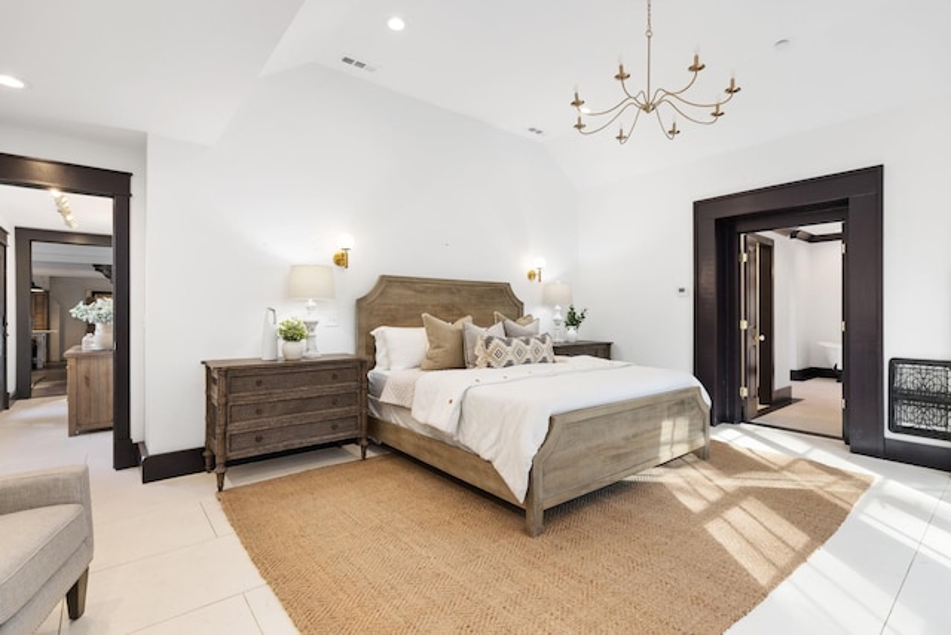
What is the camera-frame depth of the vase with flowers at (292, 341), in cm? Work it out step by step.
Opposite edges: (292, 317), (292, 360)
Physical span across the view ≈ 33.1 cm
Span in pixels = 360 - 317 = 43 px
Focal length ≈ 470 px
Depth = focal length · physical span / span in pixels = 470 · 33.1 / 43 = 361.8 cm
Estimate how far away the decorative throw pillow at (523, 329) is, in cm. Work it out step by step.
Opposite edges: (503, 327), (539, 327)
Physical span across the view ≈ 34.4 cm
Span in pixels = 539 - 503 = 36 px
Depth = focal length · physical span / span in pixels = 470 · 34.4 / 36 = 449.1 cm
